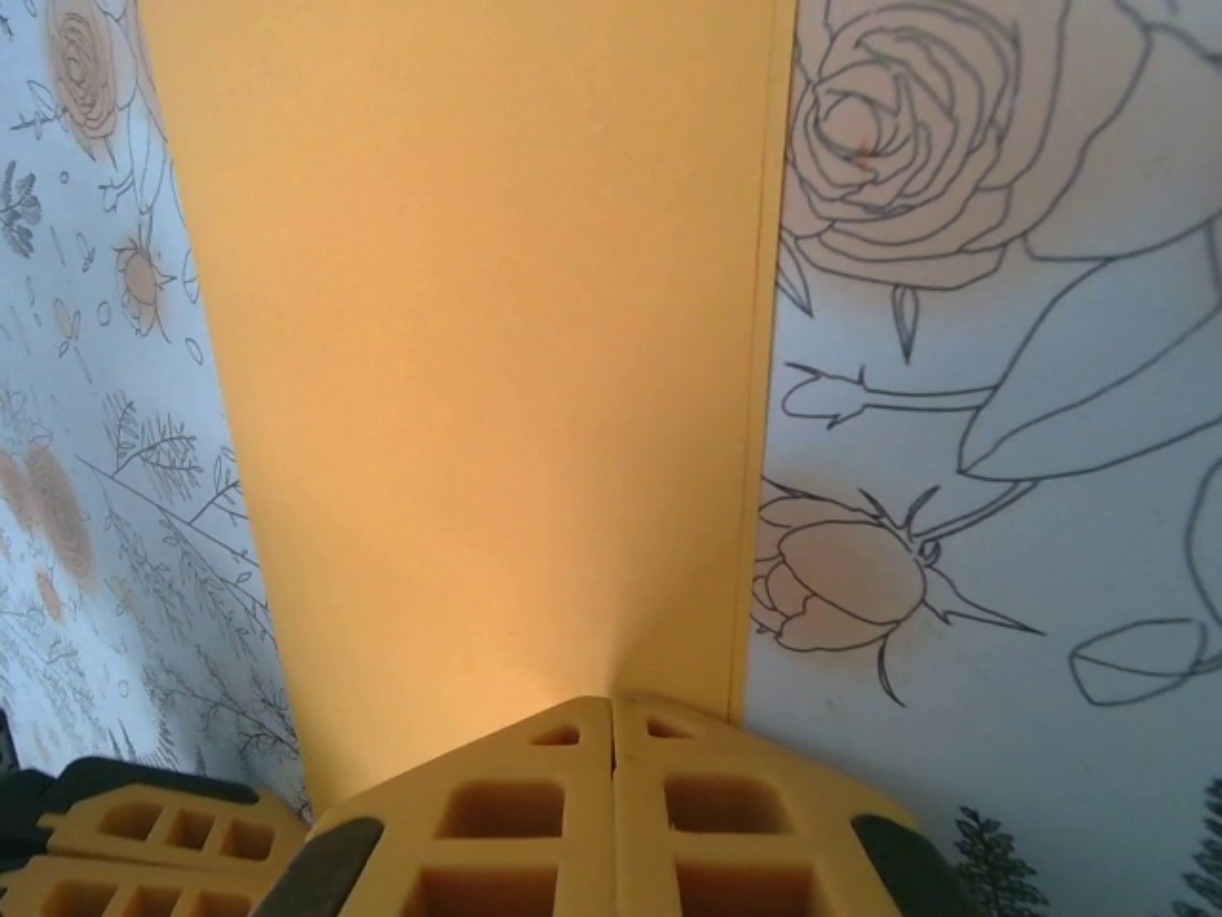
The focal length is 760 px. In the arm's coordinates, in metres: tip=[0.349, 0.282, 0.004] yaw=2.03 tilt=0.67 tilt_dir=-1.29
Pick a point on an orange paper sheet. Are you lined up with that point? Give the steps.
Orange paper sheet: pixel (482, 220)
Where the gripper would land, going straight down: (619, 729)
Error right in the picture: about -0.017 m
Error up in the picture: about 0.061 m
Picture right, in the arm's axes = (cos(yaw), sin(yaw)) = (cos(2.03), sin(2.03)) = (-0.443, 0.896)
Picture up, in the arm's axes = (-sin(yaw), cos(yaw)) = (-0.896, -0.443)
Move = error right * picture right + error up * picture up = -0.017 * (-0.443, 0.896) + 0.061 * (-0.896, -0.443) = (-0.047, -0.042) m
Goal = tip + move = (0.349, 0.282) + (-0.047, -0.042) = (0.302, 0.240) m
Length of the move = sqrt((-0.047)^2 + (-0.042)^2) = 0.063 m
Lined up (within 0.02 m)? 0.063 >= 0.02, so no
